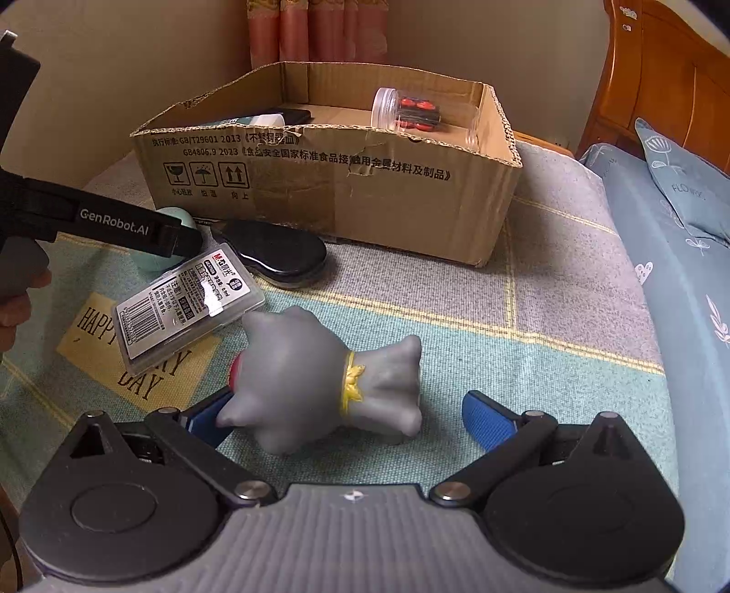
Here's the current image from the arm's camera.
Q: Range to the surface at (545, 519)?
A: about 4cm
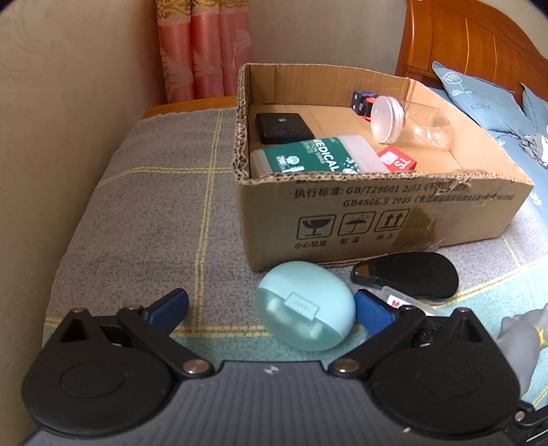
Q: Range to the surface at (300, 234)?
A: about 14cm
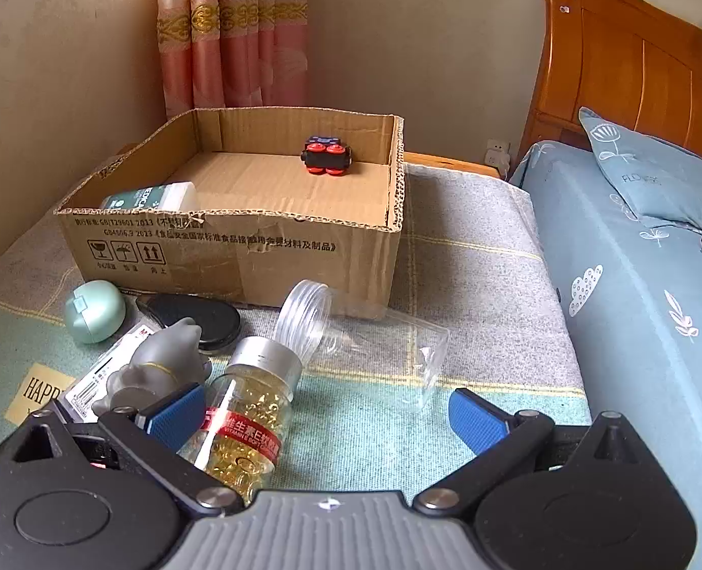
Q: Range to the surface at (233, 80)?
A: about 61cm
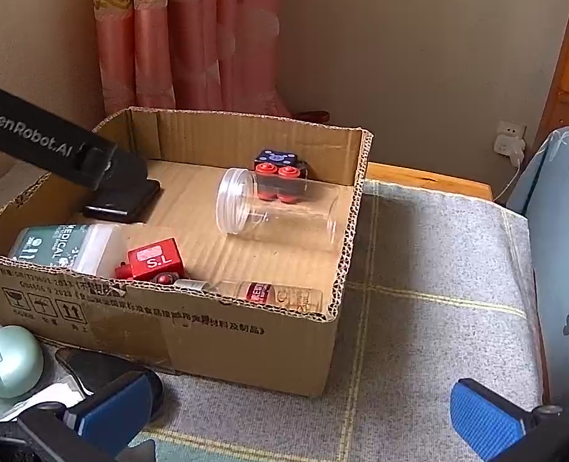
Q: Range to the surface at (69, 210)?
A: about 39cm
